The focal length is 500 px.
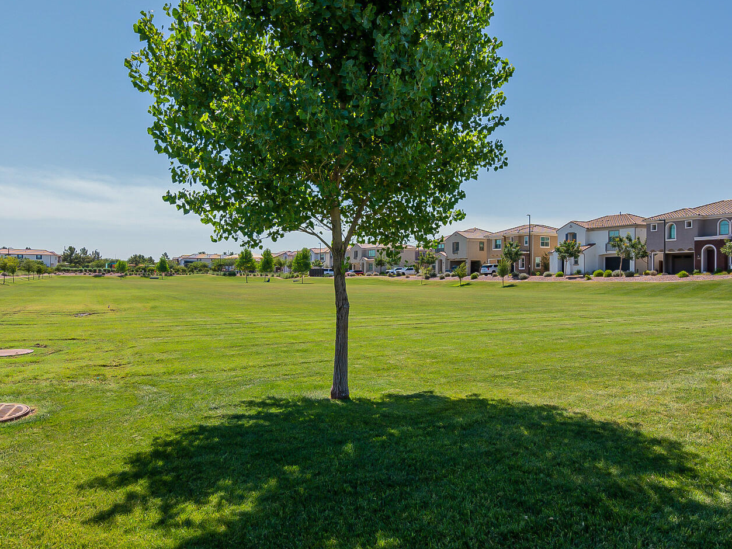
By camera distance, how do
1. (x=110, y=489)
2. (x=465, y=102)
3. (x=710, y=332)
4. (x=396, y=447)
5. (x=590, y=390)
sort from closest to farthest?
(x=110, y=489)
(x=396, y=447)
(x=465, y=102)
(x=590, y=390)
(x=710, y=332)

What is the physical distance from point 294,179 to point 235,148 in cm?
103

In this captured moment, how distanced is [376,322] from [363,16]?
1745 cm

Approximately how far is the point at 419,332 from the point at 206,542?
634 inches

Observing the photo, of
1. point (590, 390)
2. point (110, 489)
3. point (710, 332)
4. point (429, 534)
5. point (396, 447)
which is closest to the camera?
point (429, 534)

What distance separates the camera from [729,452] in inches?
251

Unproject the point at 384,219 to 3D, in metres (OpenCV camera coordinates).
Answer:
(0.36, -1.08, 9.93)

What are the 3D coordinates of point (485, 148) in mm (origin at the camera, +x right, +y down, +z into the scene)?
(2312, -2442, 9653)

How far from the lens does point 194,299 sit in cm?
3932

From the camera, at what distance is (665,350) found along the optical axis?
14.8m

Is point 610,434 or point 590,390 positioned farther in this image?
point 590,390

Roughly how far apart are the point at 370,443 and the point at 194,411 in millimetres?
3565

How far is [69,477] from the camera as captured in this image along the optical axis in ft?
19.0

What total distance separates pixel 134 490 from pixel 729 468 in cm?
678

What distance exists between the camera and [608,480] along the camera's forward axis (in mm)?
5596

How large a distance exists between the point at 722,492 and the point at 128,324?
21.7m

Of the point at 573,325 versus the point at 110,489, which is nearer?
the point at 110,489

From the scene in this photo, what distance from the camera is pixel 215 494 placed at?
213 inches

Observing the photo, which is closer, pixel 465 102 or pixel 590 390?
pixel 465 102

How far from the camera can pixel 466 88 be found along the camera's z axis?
313 inches

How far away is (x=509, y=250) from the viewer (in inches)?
3013

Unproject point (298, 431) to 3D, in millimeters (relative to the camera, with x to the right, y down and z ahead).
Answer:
(-1000, 2337, 7532)

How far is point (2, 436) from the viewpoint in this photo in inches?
280
